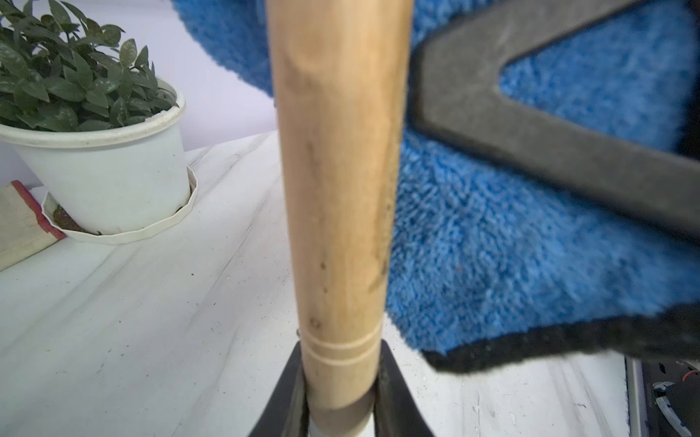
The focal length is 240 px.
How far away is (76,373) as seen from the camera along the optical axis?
214mm

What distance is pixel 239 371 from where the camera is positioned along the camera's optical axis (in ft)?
0.785

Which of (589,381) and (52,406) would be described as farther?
(589,381)

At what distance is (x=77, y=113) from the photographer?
22.7cm

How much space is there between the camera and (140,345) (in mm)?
237

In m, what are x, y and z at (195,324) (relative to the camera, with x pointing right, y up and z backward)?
(-0.157, -0.108, -0.260)

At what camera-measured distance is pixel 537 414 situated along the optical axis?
267mm

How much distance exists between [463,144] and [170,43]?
19.80 inches

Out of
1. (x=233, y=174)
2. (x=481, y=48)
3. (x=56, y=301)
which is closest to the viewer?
(x=481, y=48)

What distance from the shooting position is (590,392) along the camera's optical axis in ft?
0.969

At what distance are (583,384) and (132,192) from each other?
22.62 inches

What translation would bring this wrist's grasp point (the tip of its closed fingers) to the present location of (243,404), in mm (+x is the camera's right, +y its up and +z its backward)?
(-91, -111, -127)

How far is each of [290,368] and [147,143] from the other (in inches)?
11.38

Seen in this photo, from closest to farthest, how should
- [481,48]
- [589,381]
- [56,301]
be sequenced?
1. [481,48]
2. [56,301]
3. [589,381]

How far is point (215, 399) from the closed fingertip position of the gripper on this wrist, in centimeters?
20.1

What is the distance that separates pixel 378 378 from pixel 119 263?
0.353m

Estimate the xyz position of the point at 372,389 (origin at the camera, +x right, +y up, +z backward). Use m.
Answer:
(0.008, -0.045, -0.068)

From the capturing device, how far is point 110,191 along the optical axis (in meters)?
0.261

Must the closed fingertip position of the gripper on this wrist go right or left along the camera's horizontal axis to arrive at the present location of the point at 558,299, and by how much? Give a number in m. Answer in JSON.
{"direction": "right", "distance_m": 0.046}

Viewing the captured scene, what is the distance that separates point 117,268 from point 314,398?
33.6 cm

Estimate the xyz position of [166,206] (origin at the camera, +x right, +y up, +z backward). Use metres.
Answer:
(-0.230, 0.010, -0.317)

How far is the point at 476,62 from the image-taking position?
44mm

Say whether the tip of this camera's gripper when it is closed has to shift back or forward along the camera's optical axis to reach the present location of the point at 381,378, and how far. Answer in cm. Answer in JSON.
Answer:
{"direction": "back", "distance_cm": 3.3}

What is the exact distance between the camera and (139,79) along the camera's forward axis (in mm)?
257

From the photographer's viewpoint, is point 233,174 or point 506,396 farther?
point 233,174

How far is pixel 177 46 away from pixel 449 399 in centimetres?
58.8

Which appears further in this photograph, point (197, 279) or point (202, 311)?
point (197, 279)
